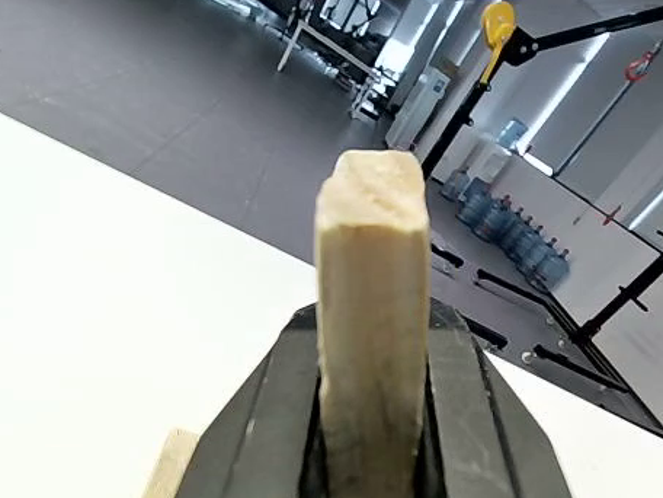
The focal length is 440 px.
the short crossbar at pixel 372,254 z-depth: 5 centimetres
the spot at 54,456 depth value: 20 centimetres
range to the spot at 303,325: 7 centimetres
